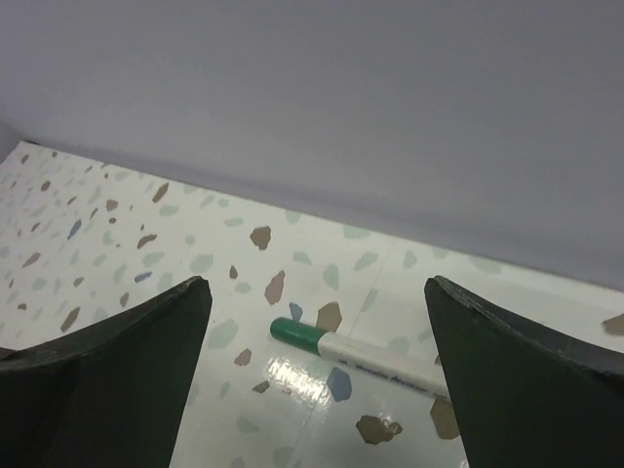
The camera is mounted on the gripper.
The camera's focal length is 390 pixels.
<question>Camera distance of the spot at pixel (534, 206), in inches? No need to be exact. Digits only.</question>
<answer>6</answer>
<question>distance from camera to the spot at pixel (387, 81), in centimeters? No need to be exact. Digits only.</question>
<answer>13</answer>
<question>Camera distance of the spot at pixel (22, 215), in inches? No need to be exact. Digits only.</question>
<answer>16</answer>
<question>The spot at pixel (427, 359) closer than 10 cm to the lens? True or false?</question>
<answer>False</answer>
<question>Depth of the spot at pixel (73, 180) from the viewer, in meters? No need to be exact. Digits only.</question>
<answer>0.41</answer>
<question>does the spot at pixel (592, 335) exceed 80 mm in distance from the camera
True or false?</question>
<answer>True</answer>
